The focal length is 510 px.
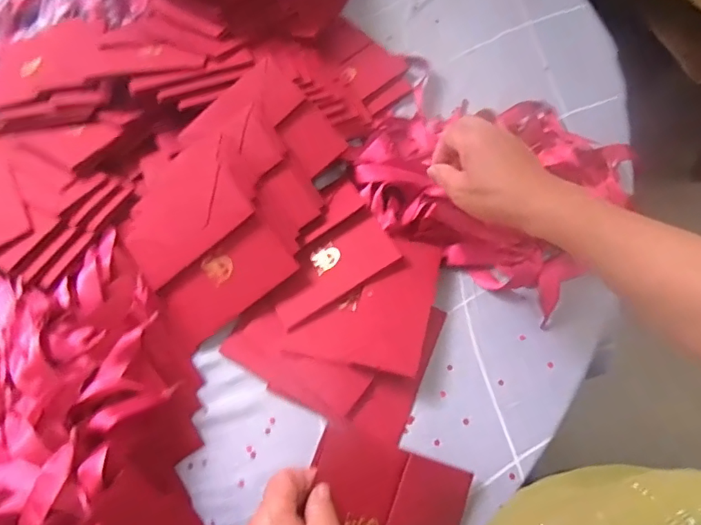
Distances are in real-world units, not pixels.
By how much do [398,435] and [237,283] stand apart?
219mm

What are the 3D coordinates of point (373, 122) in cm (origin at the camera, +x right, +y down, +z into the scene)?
(2.9, -17.3, 62.6)

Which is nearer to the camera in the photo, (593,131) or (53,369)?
(53,369)

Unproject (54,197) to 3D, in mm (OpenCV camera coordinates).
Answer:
(-330, -73, 581)

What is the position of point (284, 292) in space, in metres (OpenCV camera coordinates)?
(-0.068, 0.031, 0.535)

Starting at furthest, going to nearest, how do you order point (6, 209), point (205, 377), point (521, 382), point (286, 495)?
point (6, 209) > point (205, 377) > point (521, 382) > point (286, 495)

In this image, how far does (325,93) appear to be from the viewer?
0.601 metres

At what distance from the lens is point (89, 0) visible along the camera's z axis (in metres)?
0.725

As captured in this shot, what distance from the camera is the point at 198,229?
21.16 inches

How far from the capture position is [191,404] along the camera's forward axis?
522 mm

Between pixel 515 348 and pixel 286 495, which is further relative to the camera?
pixel 515 348

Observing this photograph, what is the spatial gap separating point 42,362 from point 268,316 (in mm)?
209

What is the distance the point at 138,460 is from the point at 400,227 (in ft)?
1.083

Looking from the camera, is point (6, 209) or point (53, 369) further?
point (6, 209)

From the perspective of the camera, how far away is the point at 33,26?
75.3 centimetres

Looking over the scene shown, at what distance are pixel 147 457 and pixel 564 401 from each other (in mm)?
388

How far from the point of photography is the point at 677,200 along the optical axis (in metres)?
1.912

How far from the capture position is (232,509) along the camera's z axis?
478 millimetres

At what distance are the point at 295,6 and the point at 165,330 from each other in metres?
0.451

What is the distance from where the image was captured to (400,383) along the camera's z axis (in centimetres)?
48.1

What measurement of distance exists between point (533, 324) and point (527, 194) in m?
0.171

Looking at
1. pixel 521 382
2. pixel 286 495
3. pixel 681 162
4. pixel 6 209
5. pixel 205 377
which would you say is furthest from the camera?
pixel 681 162

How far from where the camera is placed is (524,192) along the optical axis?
1.250 feet
